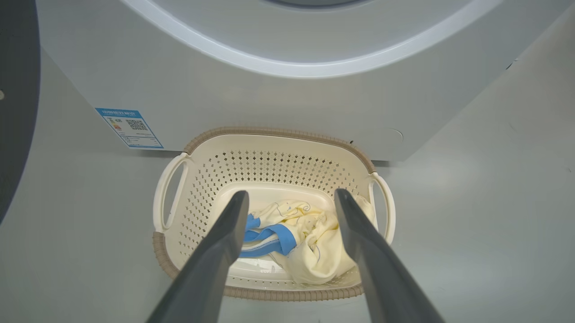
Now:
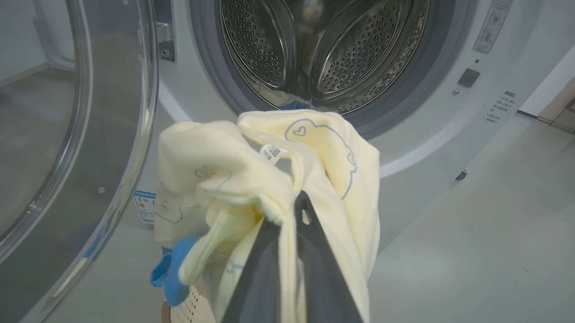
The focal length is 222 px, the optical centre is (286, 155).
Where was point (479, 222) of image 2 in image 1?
[521, 121]
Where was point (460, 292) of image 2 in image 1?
[495, 197]
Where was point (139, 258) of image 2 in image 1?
[135, 187]
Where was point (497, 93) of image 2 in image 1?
out of view
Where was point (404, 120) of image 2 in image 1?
out of view
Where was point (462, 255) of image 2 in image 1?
[499, 158]
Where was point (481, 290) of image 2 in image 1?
[518, 193]
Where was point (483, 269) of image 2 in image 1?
[522, 172]
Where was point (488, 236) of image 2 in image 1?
[530, 136]
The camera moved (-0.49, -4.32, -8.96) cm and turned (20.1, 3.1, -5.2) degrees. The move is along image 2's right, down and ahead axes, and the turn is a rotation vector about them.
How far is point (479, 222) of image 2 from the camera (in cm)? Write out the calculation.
In image 1: (521, 121)
Lens distortion: too large to triangulate
Depth by eye: about 72.8 cm
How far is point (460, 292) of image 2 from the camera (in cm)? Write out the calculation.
In image 1: (495, 197)
Lens distortion: too large to triangulate
Depth by eye: about 51.1 cm
